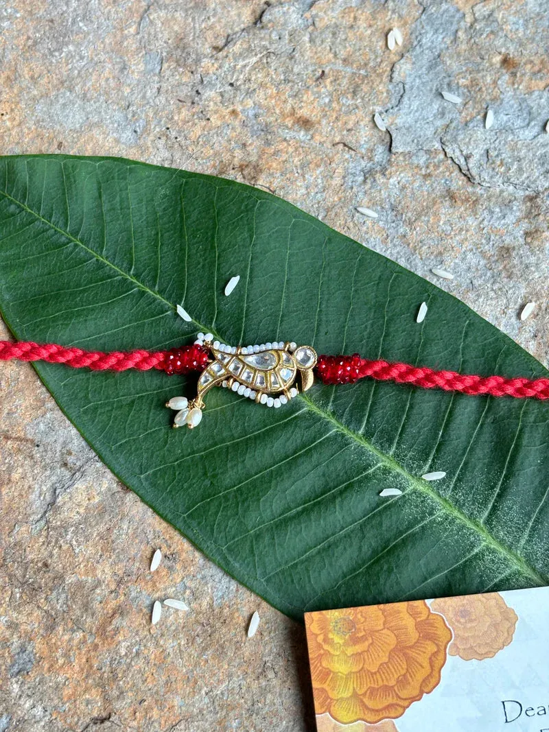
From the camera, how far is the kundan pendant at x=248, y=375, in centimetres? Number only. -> 27.4
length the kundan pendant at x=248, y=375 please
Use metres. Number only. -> 0.041
